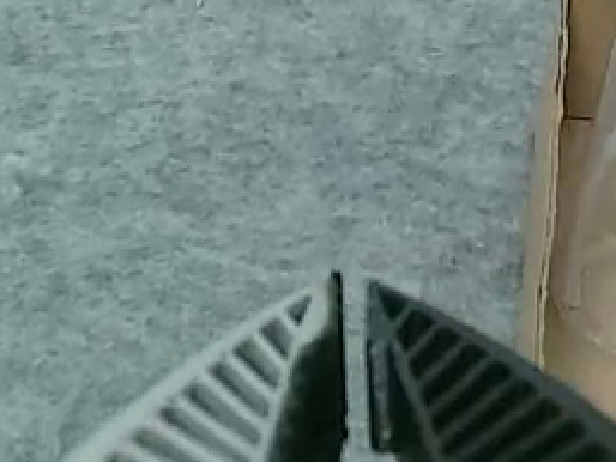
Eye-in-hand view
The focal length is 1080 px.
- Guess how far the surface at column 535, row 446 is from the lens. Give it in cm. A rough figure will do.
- I'd say 10 centimeters.
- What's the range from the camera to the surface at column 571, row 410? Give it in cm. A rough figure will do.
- Roughly 11 centimeters.
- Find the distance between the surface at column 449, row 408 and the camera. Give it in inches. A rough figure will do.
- It's about 4 inches away.
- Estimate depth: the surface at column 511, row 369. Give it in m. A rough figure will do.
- About 0.11 meters from the camera.
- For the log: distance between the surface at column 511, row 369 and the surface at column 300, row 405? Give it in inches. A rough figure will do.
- Roughly 1 inch in a straight line.
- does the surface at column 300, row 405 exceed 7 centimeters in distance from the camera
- Yes.
